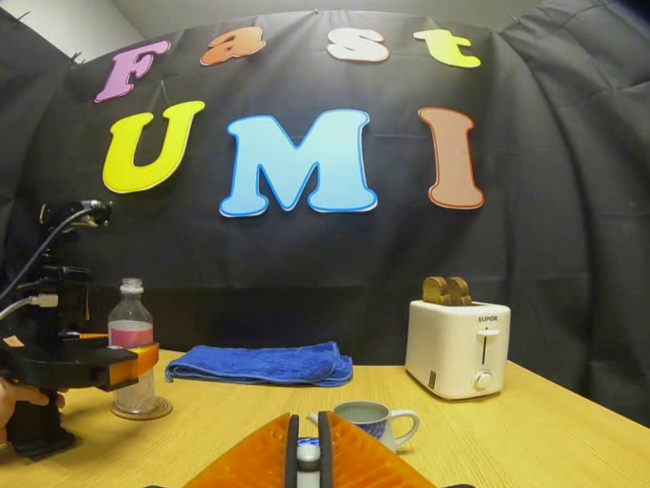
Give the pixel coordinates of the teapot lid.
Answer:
[308,479]

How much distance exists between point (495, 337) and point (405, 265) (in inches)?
11.81

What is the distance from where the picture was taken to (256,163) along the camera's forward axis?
0.71 metres

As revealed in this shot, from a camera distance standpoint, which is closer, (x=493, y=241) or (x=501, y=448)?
(x=501, y=448)

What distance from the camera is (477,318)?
0.41 metres

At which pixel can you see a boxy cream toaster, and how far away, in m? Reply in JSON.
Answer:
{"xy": [457, 347], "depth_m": 0.408}

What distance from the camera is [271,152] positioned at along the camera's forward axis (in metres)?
0.71

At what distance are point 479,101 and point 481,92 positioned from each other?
2.00 inches

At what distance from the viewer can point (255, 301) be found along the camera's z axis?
65.9 centimetres

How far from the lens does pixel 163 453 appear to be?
0.23 m

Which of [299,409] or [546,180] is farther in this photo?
[546,180]

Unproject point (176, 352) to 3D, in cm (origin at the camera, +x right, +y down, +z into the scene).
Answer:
(-36.2, 29.2, 65.3)

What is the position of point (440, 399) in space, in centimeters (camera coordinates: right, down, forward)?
(19.3, 27.7, 42.2)

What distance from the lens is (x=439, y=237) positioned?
68.2 cm

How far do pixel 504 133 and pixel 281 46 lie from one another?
0.74 metres

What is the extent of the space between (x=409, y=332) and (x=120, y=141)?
0.93 meters

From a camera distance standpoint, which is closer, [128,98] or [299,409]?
[299,409]

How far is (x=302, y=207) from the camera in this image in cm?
68.5

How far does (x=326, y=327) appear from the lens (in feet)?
2.14
